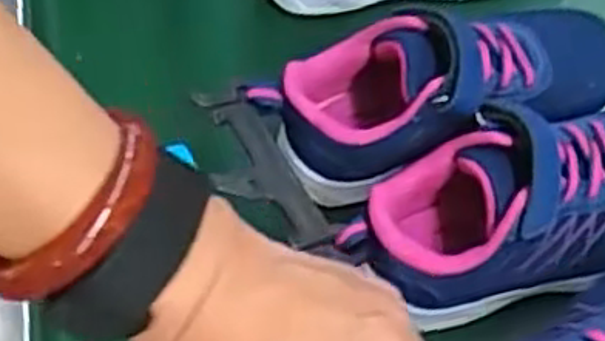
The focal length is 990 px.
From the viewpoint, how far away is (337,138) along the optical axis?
44.1cm

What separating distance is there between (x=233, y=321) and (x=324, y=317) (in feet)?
0.098

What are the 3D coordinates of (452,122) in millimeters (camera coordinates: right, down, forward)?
(65, -21, 425)

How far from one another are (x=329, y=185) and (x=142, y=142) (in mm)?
162

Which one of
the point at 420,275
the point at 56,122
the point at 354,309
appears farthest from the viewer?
the point at 420,275

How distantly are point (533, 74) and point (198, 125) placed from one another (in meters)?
0.151

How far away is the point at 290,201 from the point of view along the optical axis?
16.18 inches

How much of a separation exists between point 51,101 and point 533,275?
22.0 cm

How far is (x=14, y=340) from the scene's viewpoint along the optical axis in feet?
1.516

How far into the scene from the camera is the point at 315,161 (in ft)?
1.500

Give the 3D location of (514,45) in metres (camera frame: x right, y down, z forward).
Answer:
(0.099, -0.058, 0.454)

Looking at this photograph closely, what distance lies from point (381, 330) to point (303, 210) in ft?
0.322

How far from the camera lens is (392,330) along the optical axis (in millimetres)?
323

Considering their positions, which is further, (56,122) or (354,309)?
(354,309)

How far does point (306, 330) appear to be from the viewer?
0.321 m

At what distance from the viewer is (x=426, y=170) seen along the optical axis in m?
0.428

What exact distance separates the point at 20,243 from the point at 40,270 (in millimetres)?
10

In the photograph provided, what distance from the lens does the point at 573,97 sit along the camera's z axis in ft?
1.469

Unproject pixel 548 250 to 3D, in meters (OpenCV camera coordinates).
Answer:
(0.103, 0.034, 0.406)

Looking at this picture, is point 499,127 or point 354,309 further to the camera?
point 499,127

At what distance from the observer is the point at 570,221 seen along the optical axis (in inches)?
15.98

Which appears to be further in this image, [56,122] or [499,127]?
[499,127]

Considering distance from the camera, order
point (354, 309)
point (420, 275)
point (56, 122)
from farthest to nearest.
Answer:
point (420, 275)
point (354, 309)
point (56, 122)
